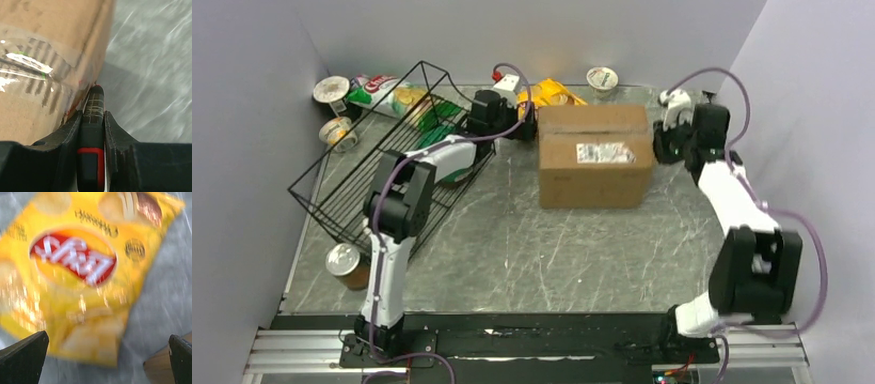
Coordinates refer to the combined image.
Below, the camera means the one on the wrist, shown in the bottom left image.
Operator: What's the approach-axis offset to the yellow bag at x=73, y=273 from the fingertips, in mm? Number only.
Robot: 89
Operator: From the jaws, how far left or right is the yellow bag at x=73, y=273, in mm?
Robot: left 39
